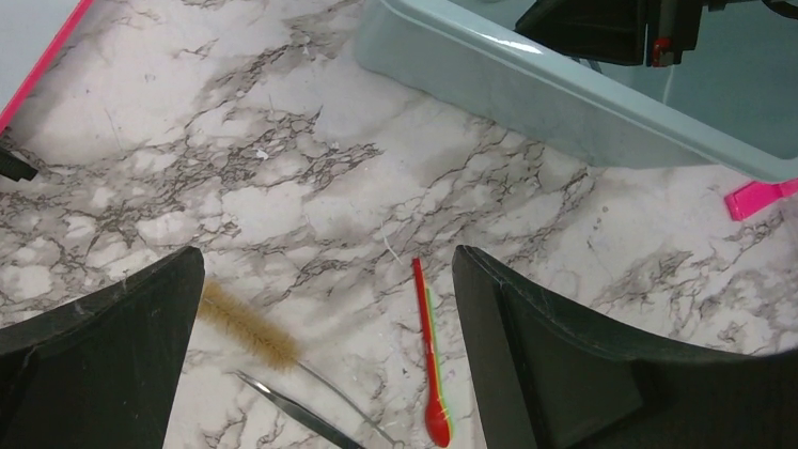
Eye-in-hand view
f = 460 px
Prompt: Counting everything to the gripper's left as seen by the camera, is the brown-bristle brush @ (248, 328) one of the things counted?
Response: yes

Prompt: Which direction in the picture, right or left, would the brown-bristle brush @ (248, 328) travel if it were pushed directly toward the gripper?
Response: right

